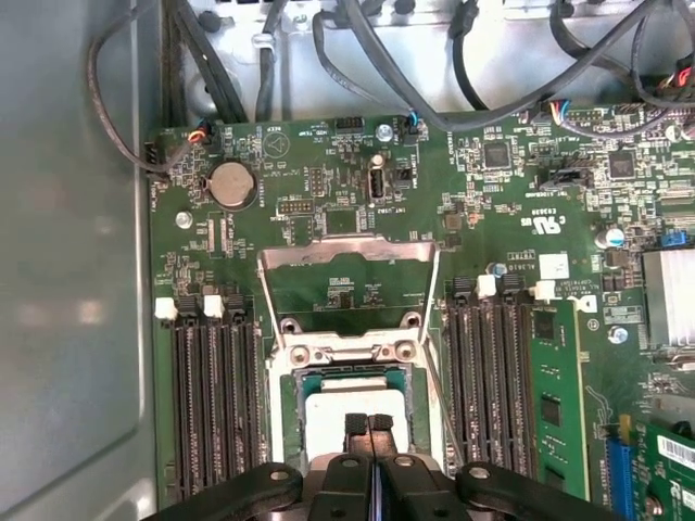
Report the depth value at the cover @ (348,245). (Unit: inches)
7.7 inches or so.
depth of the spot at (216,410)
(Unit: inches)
It's 7.5 inches away.
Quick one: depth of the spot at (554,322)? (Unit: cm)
It's roughly 17.1 centimeters from the lens.
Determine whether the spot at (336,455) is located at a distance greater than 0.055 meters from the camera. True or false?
true
